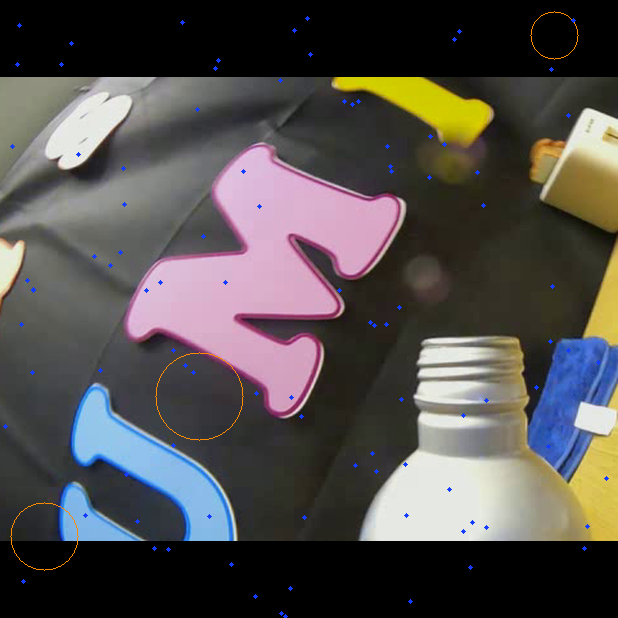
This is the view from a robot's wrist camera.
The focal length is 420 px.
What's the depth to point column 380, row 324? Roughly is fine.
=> 21 inches.
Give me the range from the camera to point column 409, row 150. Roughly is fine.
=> Point column 409, row 150 sits about 24 inches away.
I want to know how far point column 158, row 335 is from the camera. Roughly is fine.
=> It's about 22 inches away.
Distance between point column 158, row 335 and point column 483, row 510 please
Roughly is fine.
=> Roughly 22 inches.
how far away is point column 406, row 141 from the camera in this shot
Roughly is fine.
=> It's 24 inches away.
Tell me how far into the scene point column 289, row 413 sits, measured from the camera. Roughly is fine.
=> Roughly 19 inches.
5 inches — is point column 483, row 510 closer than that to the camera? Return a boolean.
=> True
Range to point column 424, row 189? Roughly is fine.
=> That's 23 inches.
